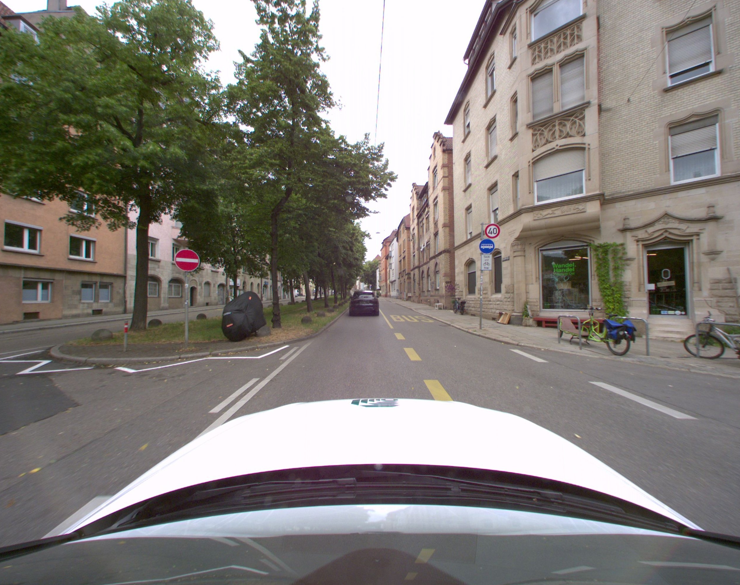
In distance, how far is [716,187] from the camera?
906 cm

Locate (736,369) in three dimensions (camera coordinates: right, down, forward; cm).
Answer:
(729, 152, 567)

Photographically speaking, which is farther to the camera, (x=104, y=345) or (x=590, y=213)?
(x=590, y=213)

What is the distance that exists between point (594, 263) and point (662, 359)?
5.70 m

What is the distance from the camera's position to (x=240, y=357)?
7008 mm

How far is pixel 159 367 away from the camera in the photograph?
248 inches

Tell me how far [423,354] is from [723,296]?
10088 mm

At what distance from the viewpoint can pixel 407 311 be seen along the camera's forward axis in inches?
905

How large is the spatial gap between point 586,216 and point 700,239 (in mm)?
3211

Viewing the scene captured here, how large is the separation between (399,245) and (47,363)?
49.5 metres

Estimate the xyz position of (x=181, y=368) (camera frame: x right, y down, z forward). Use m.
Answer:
(-4.03, 1.60, 6.14)

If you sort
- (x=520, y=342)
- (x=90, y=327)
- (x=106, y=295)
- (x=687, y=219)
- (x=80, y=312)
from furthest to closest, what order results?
(x=106, y=295) → (x=80, y=312) → (x=90, y=327) → (x=687, y=219) → (x=520, y=342)

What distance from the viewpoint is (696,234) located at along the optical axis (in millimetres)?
9345

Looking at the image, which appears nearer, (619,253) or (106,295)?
(619,253)

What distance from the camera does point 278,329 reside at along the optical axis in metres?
10.3

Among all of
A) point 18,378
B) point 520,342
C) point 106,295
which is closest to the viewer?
point 18,378

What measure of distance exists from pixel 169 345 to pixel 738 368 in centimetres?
1361

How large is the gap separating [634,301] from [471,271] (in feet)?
29.0

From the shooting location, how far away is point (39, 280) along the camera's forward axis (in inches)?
638

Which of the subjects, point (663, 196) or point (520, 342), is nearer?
point (520, 342)

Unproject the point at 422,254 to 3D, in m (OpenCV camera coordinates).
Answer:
(6.45, -4.65, 35.18)

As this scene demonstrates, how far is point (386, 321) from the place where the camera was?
1507cm

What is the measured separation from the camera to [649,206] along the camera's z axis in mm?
10062
